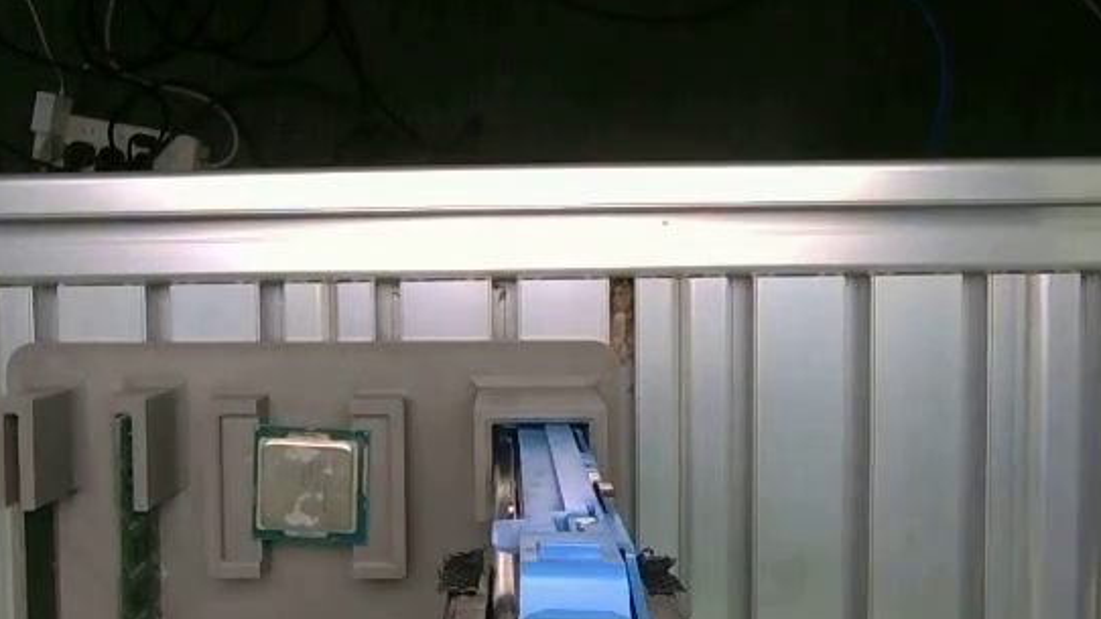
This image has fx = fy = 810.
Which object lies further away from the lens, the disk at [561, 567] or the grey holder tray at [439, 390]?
The grey holder tray is the farther one.
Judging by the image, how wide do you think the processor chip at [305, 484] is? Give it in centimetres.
Around 3.6 cm across.
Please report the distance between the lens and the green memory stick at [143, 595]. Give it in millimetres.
Roughly 256 mm.
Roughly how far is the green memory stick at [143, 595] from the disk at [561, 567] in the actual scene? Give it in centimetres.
I get 18.7 cm.
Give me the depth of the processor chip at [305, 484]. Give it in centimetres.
I'd estimate 25.4 cm.
